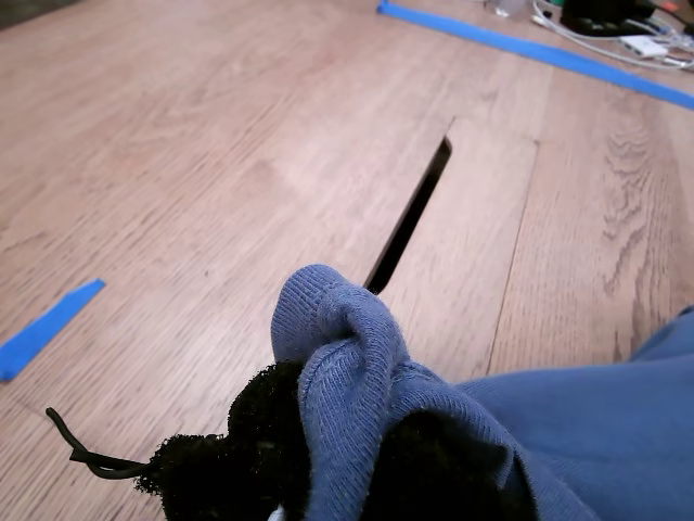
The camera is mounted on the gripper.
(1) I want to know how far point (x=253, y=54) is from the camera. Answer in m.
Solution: Seen from the camera, point (x=253, y=54) lies at a depth of 0.422 m.
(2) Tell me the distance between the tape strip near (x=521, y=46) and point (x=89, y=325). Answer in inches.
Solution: The straight-line distance between the tape strip near (x=521, y=46) and point (x=89, y=325) is 22.4 in.
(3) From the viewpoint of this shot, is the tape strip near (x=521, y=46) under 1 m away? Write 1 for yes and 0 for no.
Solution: 1
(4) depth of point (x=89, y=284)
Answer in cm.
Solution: Point (x=89, y=284) has a depth from the camera of 21.6 cm.
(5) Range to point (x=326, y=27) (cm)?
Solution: The camera sees point (x=326, y=27) at a depth of 49.0 cm.
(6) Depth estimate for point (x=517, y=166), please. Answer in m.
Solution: The range from the camera to point (x=517, y=166) is 0.334 m.
